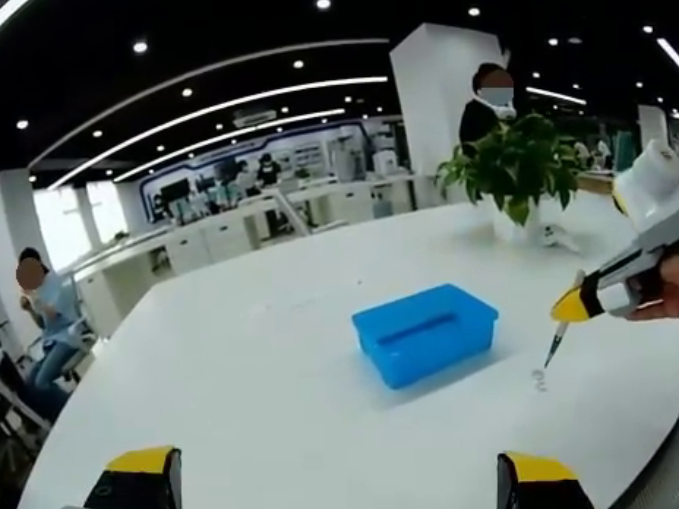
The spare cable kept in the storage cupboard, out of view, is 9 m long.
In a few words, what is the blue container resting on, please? On the white table
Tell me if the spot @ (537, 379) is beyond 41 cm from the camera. No
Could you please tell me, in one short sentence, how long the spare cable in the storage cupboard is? The spare cable is 9 m long.
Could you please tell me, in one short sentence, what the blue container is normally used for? It is normally used for holding or storing small items.
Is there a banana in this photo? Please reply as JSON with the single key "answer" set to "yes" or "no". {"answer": "no"}
